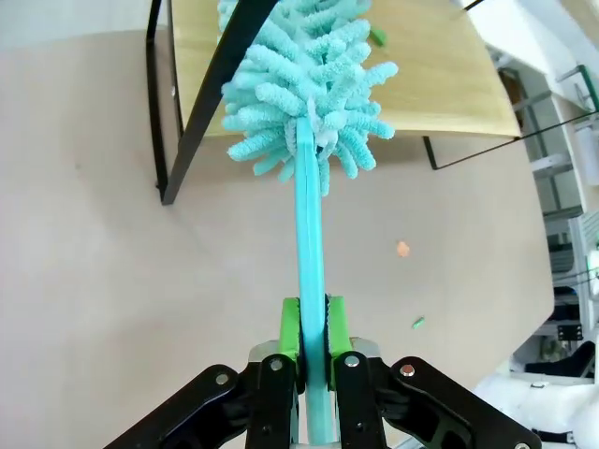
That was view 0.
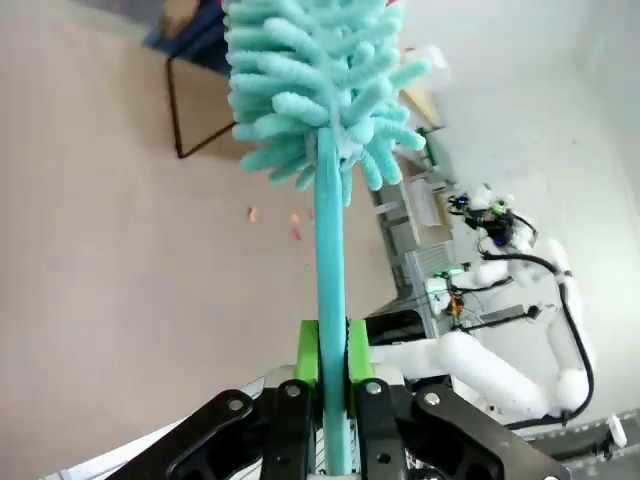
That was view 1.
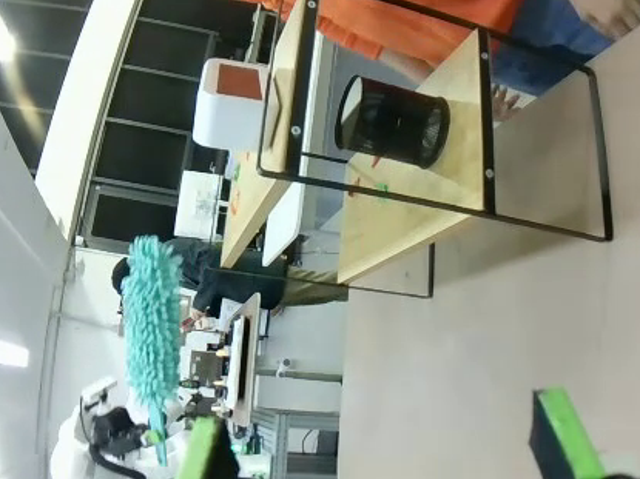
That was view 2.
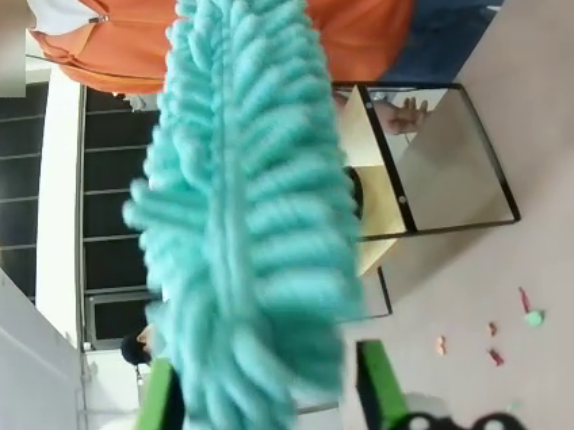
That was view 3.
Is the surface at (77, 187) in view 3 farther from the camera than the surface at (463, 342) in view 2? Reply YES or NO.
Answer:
YES.
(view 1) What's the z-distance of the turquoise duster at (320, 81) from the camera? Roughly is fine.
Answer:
~12 cm.
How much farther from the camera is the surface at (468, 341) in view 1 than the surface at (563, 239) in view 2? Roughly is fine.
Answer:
30 cm.
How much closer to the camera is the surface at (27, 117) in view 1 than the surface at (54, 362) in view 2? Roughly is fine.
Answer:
476 cm.
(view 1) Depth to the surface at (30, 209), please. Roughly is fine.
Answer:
~32 cm.
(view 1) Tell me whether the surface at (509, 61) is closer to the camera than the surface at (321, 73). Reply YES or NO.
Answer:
NO.
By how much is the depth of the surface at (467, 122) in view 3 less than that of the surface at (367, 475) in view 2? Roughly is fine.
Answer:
38 cm.
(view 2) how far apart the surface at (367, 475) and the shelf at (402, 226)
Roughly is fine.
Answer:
~60 cm.
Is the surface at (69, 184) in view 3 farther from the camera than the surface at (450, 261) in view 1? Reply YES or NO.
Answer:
YES.
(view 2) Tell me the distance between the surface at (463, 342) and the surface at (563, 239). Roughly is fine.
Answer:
~24 cm.
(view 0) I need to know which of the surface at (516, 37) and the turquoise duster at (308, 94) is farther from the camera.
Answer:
The surface at (516, 37).
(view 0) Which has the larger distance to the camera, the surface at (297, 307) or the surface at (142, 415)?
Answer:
The surface at (142, 415).
